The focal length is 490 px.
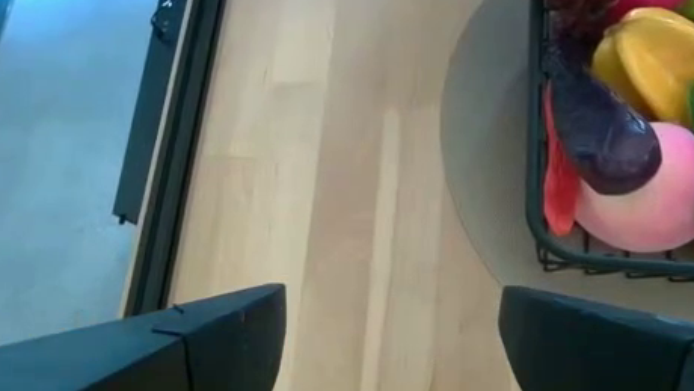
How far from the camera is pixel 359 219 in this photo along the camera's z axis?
0.355 metres

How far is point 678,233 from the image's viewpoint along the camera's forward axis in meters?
0.262

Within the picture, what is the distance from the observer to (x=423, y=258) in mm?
337

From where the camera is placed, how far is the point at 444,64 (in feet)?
1.272

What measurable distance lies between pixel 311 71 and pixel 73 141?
1.305 meters

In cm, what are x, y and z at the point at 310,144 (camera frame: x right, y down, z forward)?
(-2.9, -3.9, 38.4)

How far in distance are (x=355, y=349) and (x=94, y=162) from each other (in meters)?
1.327

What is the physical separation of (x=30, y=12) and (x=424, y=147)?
1816mm

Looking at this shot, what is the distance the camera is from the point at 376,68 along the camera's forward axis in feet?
1.303

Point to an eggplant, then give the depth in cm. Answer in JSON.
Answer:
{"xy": [608, 129], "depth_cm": 23.8}

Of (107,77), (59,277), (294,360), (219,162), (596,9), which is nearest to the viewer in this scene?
(596,9)

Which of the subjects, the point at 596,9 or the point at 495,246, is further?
the point at 495,246

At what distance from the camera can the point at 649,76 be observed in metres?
0.290

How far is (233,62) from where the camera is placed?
1.390 feet

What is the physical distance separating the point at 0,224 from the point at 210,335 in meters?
1.650

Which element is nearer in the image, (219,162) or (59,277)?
(219,162)

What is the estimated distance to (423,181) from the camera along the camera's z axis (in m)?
0.356

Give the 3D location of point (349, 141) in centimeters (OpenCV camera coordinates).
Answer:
(0.2, -4.1, 37.9)
